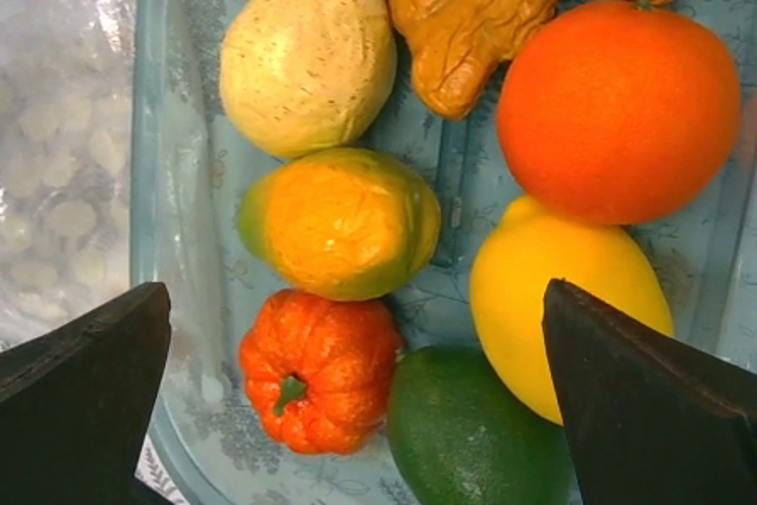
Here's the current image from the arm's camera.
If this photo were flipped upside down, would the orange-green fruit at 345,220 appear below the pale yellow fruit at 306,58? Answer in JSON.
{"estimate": "no"}
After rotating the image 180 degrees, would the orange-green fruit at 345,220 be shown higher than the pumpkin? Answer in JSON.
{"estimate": "no"}
